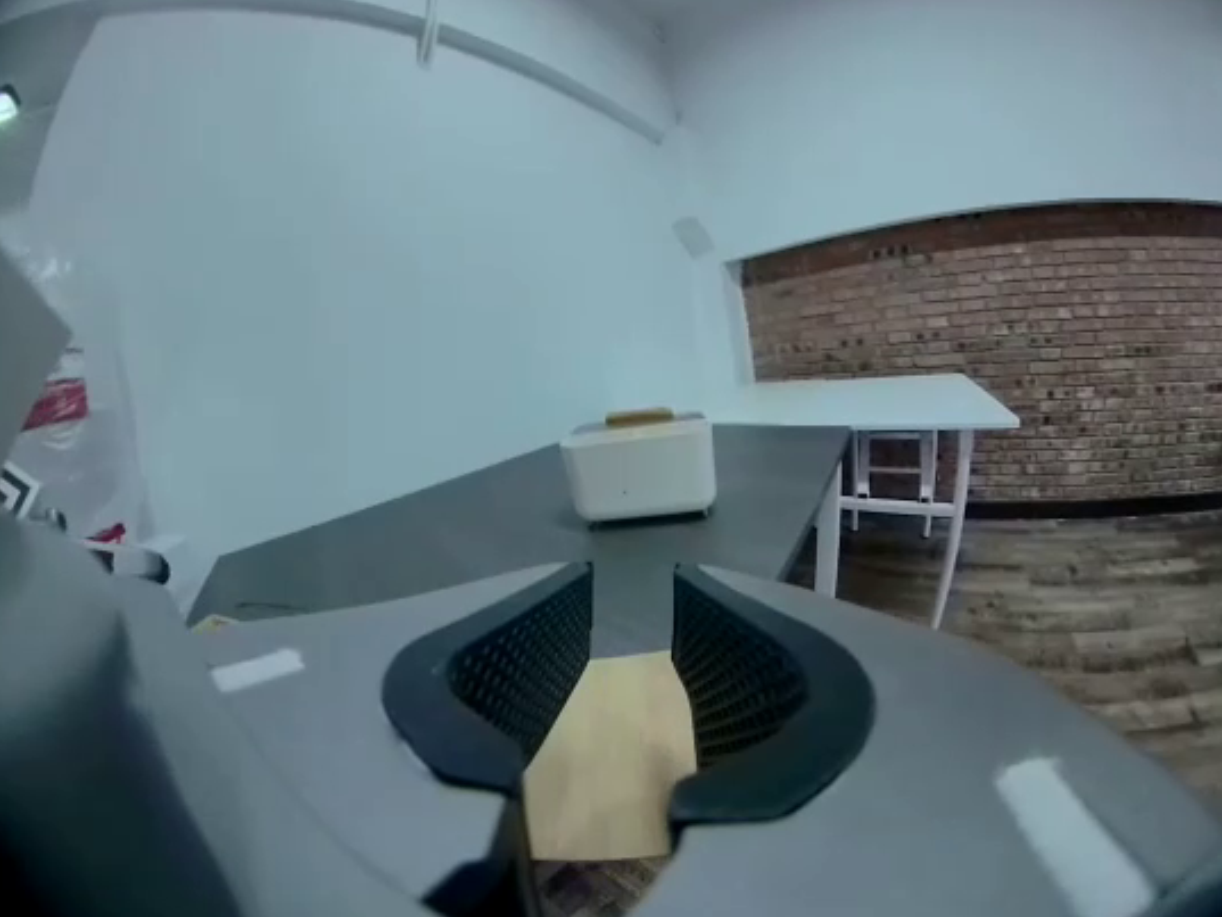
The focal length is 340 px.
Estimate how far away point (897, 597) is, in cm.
100.4
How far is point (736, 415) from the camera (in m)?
1.04
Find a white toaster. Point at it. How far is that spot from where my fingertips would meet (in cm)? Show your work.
Where the fingertips would meet: at (619, 573), depth ≈ 10.7 cm
White toaster: at (640, 465), depth ≈ 44.0 cm
Ahead = object depth − fingertip depth = 44.0 − 10.7 = 33.3 cm
Right of the fingertips ≈ 0.7 cm
Down from the fingertips ≈ 1.6 cm
Distance = √(ahead² + right² + down²) = √(33.3² + 0.7² + 1.6²) = 33.3 cm
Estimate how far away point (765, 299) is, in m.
1.72
